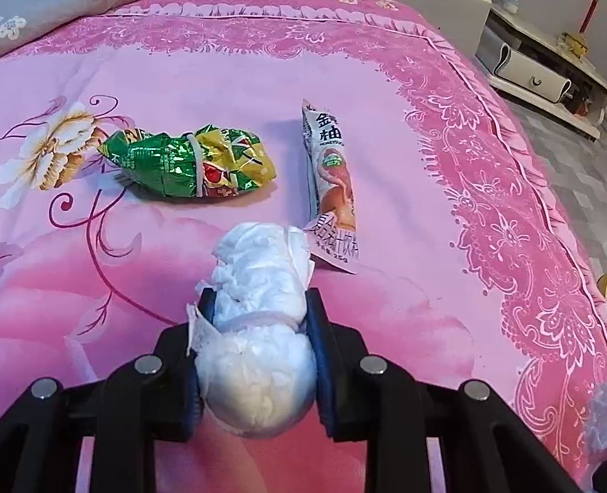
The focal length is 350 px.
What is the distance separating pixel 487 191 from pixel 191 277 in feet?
0.78

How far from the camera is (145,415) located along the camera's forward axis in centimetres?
6.5

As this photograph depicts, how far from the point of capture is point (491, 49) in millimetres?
1589

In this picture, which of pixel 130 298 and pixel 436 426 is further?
pixel 130 298

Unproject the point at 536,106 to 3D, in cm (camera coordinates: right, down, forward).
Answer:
(157.9, -85.4, 181.3)

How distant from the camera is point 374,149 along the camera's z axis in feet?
0.88

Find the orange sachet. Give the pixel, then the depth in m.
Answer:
[331, 187], 0.208 m

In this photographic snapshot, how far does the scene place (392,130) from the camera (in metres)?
0.29

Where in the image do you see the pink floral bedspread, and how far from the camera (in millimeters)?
(203, 66), 304 millimeters

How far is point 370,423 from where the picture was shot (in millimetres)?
73

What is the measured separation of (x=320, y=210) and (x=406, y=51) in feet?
1.06

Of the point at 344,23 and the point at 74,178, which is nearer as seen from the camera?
the point at 74,178

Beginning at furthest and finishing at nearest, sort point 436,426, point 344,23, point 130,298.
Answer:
point 344,23
point 130,298
point 436,426

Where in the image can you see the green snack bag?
(192, 164)

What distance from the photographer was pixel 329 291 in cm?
18.8

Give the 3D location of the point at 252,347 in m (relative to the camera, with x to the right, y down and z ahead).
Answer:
(-0.013, 0.027, 0.090)

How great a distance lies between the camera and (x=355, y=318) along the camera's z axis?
17.9 cm

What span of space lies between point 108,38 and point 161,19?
85mm

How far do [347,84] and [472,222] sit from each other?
0.18m

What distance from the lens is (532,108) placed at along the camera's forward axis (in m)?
1.80
